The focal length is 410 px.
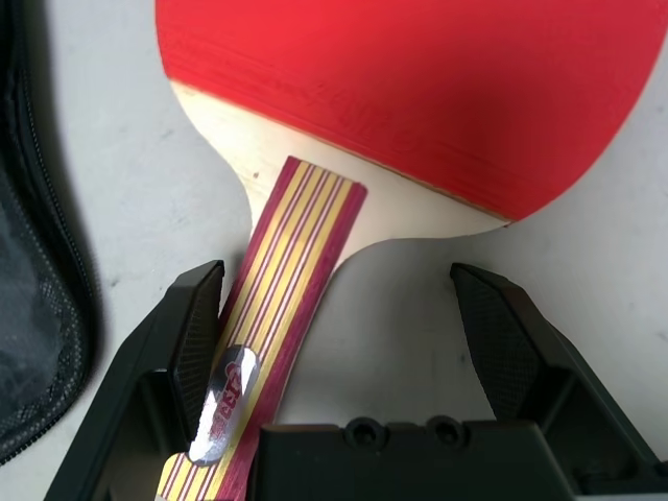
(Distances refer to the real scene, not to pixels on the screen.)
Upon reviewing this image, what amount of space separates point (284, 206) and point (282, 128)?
0.03 metres

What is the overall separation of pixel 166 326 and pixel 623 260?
0.14m

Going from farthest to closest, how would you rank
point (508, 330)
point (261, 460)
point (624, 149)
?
point (624, 149) → point (508, 330) → point (261, 460)

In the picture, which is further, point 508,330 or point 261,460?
point 508,330

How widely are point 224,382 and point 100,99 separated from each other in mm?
109

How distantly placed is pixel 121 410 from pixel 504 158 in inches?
4.74

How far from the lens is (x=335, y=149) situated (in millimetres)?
132

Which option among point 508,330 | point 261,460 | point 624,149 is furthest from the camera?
point 624,149

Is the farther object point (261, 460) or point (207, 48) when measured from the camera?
point (207, 48)

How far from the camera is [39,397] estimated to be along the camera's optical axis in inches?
6.04

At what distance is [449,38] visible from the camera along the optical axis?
123 millimetres

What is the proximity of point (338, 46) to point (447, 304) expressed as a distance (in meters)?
0.09

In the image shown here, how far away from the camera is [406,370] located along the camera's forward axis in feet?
0.48

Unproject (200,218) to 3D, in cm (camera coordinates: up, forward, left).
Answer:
(1.1, 14.8, 4.6)

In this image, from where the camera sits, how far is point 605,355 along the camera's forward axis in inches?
5.50

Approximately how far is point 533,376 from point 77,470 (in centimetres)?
8.6

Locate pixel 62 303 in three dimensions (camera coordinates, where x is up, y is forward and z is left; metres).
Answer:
(-0.019, 0.149, 0.097)

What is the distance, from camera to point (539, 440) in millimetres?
63

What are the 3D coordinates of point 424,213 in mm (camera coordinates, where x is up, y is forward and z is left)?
(12, 134, -31)

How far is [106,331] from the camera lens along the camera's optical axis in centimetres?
15.4

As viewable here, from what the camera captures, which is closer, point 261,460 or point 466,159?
point 261,460

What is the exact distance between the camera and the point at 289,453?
0.06 m

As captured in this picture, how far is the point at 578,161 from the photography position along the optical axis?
12.6cm
